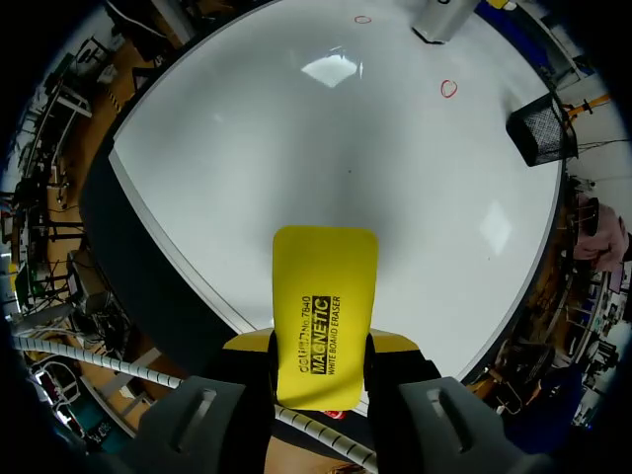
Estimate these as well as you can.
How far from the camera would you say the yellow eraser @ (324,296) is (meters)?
roughly 0.087 meters

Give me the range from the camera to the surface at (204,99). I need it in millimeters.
roughly 163 millimeters

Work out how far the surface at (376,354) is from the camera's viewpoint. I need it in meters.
roughly 0.076 meters

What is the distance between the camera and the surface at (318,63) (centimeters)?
roughly 16.4 centimeters

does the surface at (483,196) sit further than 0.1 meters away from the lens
yes

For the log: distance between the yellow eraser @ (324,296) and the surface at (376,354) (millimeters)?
roughly 34 millimeters

